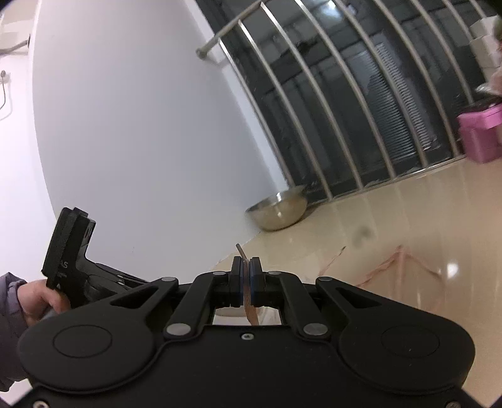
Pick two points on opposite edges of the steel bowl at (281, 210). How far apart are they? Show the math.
Physical span ≈ 18.3 cm
Edges: (254, 221), (307, 200)
Span in the image = √((307 − 254)² + (221 − 200)²) = 57 px
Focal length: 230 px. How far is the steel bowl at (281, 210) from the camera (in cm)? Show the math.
Distance = focal length × physical span ÷ span in the image = 230 × 18.3 ÷ 57 = 73.8 cm
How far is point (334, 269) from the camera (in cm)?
34.7
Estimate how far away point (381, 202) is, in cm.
52.8
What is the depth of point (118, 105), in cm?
53.7
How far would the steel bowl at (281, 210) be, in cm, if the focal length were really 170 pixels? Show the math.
Distance = focal length × physical span ÷ span in the image = 170 × 18.3 ÷ 57 = 54.6 cm
